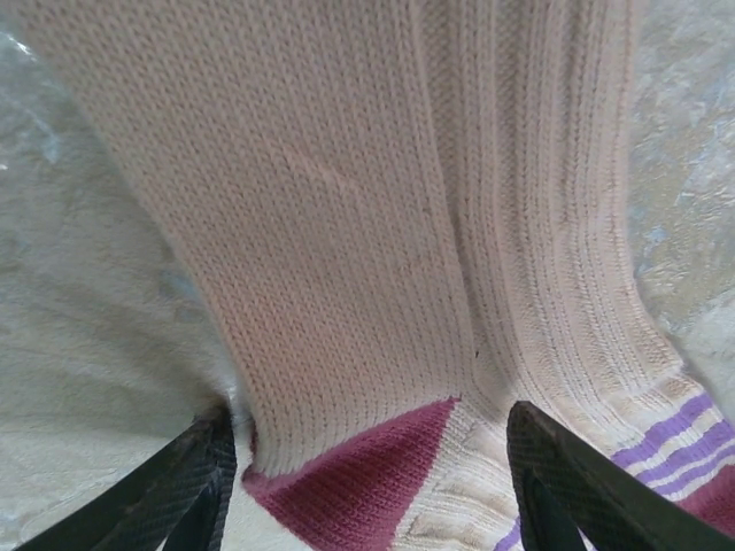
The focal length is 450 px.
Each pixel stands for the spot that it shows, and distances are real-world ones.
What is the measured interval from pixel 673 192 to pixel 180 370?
110 millimetres

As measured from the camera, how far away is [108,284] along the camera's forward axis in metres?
0.073

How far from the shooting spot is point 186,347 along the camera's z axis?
0.084 metres

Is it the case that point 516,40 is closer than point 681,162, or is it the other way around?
point 516,40

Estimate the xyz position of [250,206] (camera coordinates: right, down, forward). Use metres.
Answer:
(-0.017, -0.010, 0.069)

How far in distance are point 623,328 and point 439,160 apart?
0.065 meters

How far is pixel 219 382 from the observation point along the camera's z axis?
9.0 centimetres

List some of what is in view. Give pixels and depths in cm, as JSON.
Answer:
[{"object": "beige knit", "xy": [345, 230], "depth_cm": 7.4}]

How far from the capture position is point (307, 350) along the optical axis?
0.078 m

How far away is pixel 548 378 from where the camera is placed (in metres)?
0.101

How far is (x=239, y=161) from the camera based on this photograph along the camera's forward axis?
6.5 cm

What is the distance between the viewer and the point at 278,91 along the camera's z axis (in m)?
0.063

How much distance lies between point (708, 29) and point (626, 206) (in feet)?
0.109

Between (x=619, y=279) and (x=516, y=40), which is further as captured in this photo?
(x=619, y=279)

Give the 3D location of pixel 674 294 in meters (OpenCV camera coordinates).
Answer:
(0.082, 0.006, 0.116)

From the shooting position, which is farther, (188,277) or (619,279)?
(619,279)

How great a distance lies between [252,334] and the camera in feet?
0.247

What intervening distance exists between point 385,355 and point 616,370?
0.203ft
